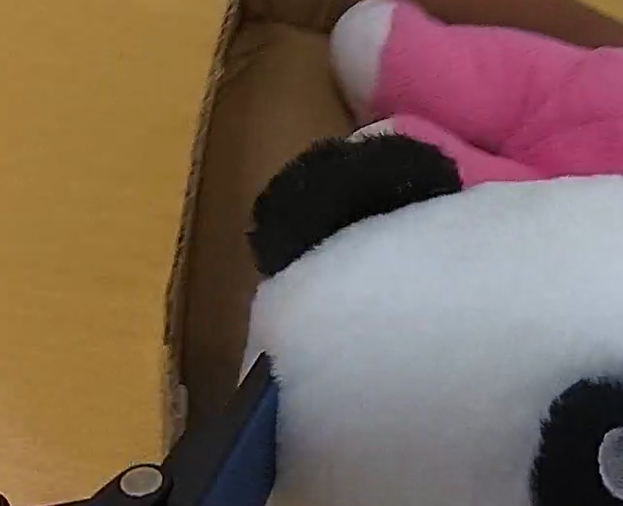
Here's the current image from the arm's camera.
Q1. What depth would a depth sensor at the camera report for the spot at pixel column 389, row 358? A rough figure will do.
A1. Roughly 10 cm.

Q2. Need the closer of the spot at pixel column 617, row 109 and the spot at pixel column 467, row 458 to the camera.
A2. The spot at pixel column 467, row 458 is nearer.

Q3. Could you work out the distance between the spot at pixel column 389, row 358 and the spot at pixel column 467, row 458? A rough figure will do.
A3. I get 2 cm.

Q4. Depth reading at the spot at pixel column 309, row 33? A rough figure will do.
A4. About 29 cm.

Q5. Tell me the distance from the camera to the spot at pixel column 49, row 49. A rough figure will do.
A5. I'd estimate 25 cm.

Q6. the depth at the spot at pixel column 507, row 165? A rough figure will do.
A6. Approximately 22 cm.

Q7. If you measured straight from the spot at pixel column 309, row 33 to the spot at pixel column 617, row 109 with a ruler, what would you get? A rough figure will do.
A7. I'd say 16 cm.

